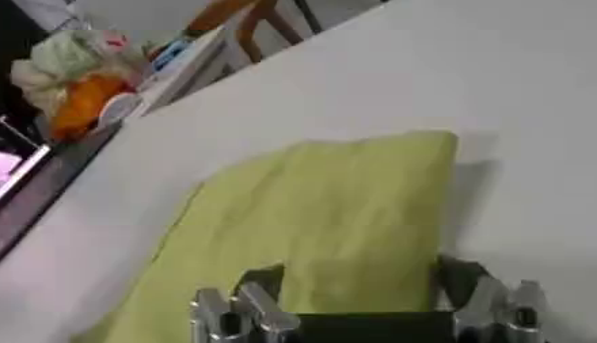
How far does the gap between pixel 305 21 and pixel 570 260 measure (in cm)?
206.7

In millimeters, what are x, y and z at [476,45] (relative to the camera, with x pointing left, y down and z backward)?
(-151, -106, -365)

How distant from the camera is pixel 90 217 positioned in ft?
2.127

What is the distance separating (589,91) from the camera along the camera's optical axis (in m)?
0.249

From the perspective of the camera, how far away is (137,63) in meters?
1.102

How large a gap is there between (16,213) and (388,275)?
2.836 feet

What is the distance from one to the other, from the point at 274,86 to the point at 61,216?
1.342 ft

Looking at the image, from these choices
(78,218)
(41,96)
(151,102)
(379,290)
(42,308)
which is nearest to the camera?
(379,290)

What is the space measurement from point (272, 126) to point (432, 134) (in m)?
0.247

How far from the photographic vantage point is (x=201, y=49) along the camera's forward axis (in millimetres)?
1108

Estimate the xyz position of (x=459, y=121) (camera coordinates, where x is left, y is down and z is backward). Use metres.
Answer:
(-0.113, -0.035, -0.305)

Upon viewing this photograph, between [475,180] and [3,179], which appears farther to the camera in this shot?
[3,179]

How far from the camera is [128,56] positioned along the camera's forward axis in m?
1.082

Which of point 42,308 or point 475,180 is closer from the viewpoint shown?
point 475,180

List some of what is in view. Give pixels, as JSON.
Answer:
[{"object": "T-shirt", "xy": [307, 233]}]

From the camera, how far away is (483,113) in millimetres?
296

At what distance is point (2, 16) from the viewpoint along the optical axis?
1.275 meters

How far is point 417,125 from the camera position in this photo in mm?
334
